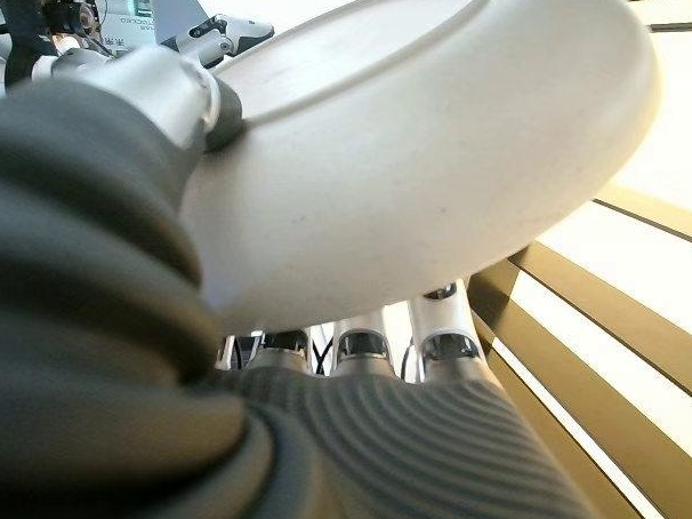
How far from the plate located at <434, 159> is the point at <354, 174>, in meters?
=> ~0.018 m.
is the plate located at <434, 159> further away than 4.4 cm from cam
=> Yes.
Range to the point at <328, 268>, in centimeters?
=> ~8.0 cm.
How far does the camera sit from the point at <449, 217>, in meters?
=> ~0.079 m.
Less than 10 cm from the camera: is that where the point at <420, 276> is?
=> Yes.
